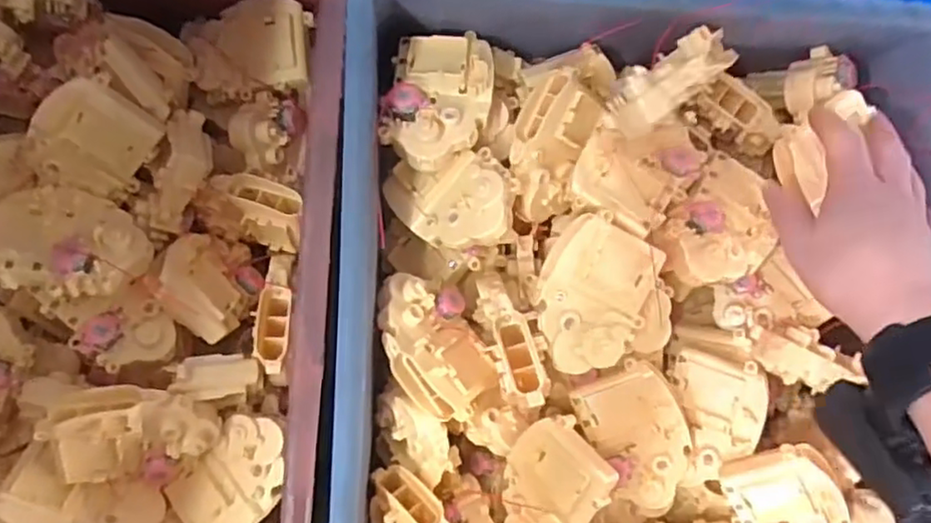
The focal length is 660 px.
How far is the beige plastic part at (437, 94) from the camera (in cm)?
45.2
